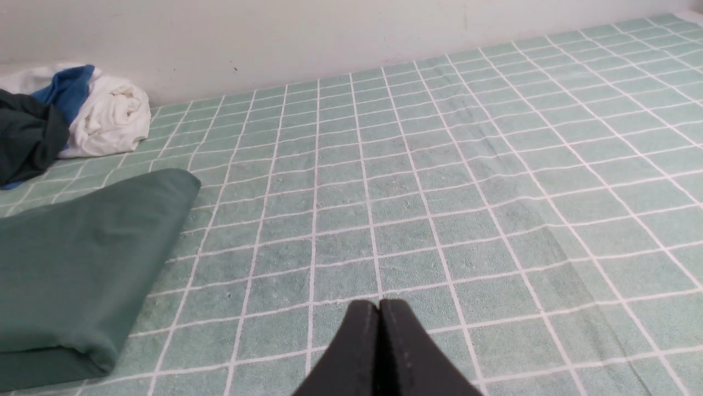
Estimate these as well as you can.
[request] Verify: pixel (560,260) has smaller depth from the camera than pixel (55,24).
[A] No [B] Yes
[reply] [B] Yes
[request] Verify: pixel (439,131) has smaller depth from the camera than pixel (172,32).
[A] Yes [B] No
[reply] [A] Yes
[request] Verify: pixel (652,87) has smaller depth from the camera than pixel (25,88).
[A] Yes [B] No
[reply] [A] Yes
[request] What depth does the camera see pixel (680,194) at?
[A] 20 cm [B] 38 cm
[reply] [B] 38 cm
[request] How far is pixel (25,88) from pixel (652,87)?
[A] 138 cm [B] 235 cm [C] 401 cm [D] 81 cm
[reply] [D] 81 cm
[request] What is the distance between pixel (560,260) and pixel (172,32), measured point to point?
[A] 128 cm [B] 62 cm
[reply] [B] 62 cm
